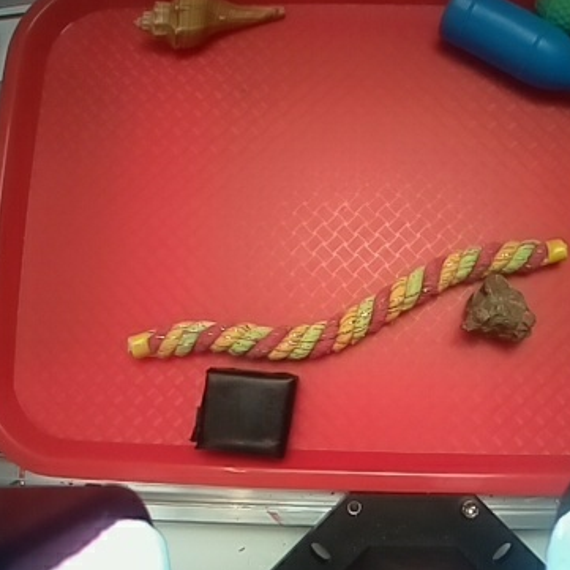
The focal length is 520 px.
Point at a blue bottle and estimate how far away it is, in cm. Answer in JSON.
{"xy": [529, 45], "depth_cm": 27.8}
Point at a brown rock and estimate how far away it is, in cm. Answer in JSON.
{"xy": [501, 310], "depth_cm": 27.3}
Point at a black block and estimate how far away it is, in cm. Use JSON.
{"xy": [247, 411], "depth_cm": 27.2}
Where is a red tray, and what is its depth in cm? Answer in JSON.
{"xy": [346, 455], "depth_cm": 28.5}
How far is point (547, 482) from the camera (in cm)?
26.9
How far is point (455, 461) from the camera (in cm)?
28.0
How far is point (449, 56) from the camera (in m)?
0.308
